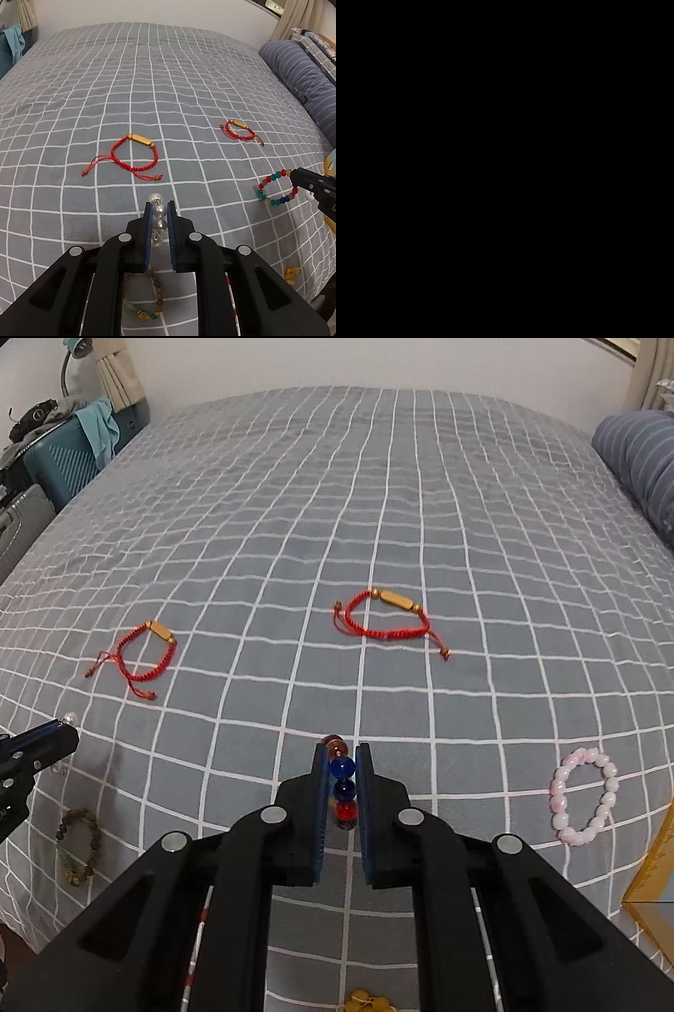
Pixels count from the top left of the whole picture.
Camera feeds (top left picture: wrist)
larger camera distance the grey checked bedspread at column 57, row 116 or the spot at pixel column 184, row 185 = the grey checked bedspread at column 57, row 116
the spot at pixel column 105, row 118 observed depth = 25.5 cm
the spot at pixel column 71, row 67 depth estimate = 37.2 cm
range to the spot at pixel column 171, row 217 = 9.1 cm
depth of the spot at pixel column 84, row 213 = 16.6 cm
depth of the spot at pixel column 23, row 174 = 16.8 cm
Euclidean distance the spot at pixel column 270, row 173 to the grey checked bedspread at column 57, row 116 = 42.0 cm
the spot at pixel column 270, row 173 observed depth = 24.8 cm
